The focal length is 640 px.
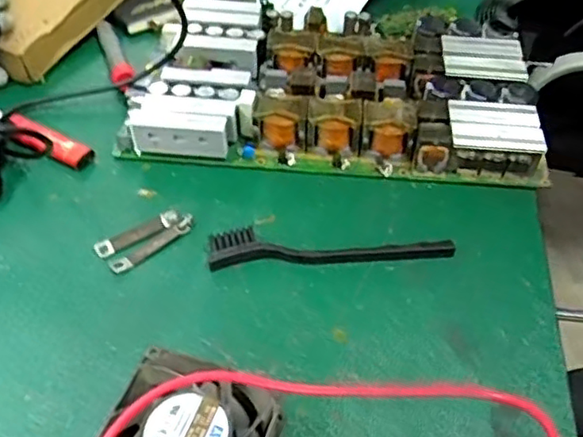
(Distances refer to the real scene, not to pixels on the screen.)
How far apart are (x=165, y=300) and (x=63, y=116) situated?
0.731 ft

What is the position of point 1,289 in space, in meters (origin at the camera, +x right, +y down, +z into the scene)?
(-0.186, 0.046, 0.423)

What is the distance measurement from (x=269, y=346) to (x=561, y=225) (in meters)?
1.188

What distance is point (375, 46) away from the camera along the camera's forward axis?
537mm

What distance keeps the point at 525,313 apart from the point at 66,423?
0.944 ft

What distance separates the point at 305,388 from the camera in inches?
10.24

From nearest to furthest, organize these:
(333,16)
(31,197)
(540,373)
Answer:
(540,373)
(31,197)
(333,16)

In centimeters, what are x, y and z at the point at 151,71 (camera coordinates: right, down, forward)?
(-11.7, -12.3, 54.6)

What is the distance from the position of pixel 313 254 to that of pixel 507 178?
0.171 metres

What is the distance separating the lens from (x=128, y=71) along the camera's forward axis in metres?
0.551

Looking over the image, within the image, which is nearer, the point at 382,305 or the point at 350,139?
the point at 382,305

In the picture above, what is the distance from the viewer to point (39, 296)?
0.417 meters

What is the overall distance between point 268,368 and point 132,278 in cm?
11.1

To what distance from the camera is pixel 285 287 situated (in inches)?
16.72

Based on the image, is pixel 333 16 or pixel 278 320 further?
pixel 333 16

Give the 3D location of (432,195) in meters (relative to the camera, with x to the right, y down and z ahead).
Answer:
(0.109, -0.018, 0.486)

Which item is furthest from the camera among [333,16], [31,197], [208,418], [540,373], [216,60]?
[333,16]

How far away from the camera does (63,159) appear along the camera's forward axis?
0.498 metres

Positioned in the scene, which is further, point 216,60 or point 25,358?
point 216,60

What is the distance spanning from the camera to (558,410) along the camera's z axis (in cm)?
36.3

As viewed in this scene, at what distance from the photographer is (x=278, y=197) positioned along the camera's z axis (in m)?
0.476

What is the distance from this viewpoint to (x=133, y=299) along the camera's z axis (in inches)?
16.35

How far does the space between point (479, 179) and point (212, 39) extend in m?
0.259
